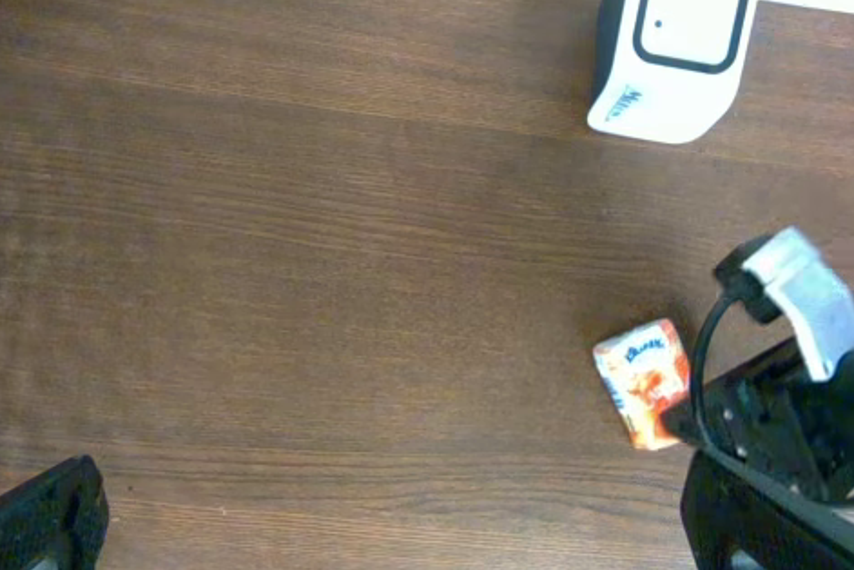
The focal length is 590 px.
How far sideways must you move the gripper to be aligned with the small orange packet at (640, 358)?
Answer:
16.1cm to the right
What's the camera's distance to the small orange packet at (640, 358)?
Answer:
39.3cm
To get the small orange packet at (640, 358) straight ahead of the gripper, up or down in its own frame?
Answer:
down
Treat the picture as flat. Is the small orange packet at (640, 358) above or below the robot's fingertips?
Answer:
above
